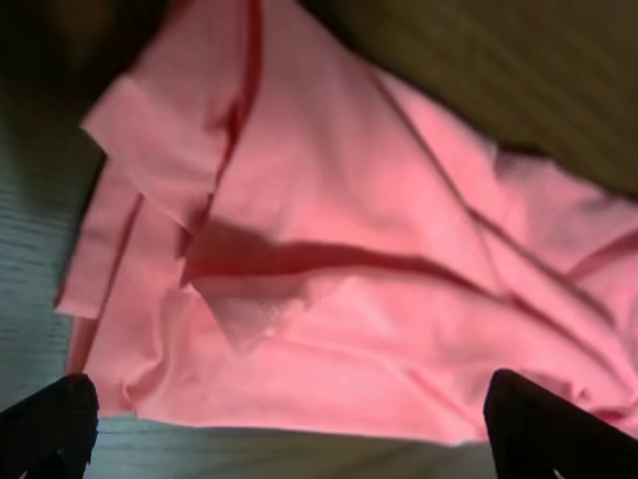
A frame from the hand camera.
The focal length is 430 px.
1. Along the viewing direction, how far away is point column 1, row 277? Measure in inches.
About 5.6 in.
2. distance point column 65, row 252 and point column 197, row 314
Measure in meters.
roughly 0.054 m
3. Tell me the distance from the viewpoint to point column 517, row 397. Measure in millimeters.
86 mm, roughly.
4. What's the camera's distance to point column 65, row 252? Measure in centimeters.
Estimated at 14.9 cm.
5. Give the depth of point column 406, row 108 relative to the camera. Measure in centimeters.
Roughly 18.0 cm.
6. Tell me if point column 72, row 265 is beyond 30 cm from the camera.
nope
